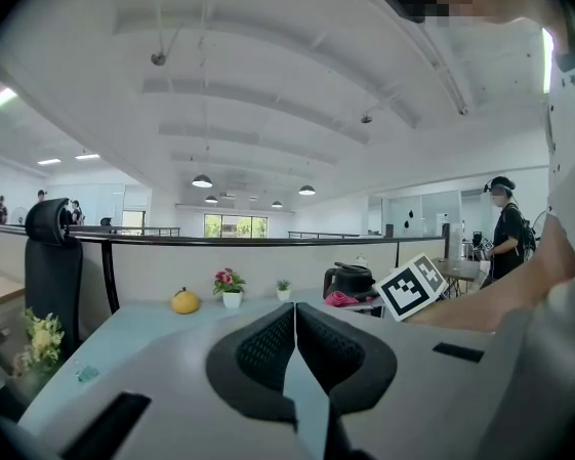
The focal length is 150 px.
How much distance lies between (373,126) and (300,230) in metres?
4.149

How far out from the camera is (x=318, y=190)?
6.026m

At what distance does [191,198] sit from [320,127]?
16.948ft

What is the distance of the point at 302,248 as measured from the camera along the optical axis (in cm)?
76.7

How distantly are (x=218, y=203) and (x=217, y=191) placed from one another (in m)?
0.511

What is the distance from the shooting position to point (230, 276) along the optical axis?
1.829 feet

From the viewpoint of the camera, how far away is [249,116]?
3.070 metres

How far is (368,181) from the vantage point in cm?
412.1

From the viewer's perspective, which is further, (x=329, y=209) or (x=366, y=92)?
(x=329, y=209)

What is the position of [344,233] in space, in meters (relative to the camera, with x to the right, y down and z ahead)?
(1.932, 0.108, 5.031)

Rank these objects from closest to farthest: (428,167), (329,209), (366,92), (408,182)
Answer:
1. (366,92)
2. (428,167)
3. (408,182)
4. (329,209)

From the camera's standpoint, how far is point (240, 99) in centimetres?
245.0

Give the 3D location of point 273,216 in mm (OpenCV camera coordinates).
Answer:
(-564, -523, 6030)

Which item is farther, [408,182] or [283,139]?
[283,139]

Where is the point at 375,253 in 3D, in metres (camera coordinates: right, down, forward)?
(0.624, 0.170, 1.005)

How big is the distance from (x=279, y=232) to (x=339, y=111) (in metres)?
4.424

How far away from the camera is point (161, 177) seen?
3975 mm

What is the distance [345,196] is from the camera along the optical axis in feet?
16.272

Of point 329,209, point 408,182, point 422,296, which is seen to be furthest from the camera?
point 329,209

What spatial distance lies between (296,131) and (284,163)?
1.499 m

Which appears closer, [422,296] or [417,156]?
[422,296]

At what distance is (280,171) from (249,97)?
292.9 centimetres

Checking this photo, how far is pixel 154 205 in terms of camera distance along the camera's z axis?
3.924 m
